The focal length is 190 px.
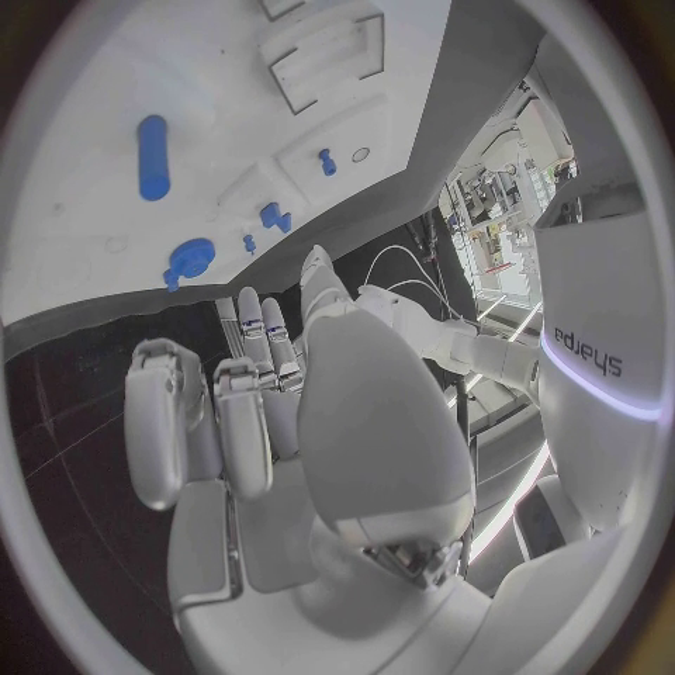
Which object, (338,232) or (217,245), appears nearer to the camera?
(217,245)

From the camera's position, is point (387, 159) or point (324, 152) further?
point (387, 159)

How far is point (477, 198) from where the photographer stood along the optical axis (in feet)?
7.895

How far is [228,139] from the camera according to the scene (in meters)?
0.100

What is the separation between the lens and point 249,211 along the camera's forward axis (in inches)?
7.69

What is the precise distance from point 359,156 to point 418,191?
0.288 m

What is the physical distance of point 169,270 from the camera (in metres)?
0.192

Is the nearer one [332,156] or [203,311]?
[332,156]

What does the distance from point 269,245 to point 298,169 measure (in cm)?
17.4

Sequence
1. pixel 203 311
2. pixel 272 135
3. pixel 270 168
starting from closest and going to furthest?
pixel 272 135
pixel 270 168
pixel 203 311

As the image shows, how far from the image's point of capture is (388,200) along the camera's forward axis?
374 millimetres

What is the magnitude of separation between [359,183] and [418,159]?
112 mm

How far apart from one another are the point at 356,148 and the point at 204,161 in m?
0.155

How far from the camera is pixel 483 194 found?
7.597ft

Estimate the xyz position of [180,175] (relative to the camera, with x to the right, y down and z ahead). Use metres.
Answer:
(-0.118, -0.101, 0.099)

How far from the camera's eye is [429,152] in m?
0.229

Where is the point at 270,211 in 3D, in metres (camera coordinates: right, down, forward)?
(-0.072, -0.118, 0.199)

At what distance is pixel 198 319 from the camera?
747 mm

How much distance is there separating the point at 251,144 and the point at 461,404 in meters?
0.805

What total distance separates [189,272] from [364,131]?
24.7cm

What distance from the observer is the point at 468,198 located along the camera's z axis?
2.466 meters

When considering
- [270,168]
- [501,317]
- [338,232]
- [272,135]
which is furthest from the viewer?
[501,317]

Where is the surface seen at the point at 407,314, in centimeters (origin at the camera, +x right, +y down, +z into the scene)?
(14.9, -3.5, 35.6)
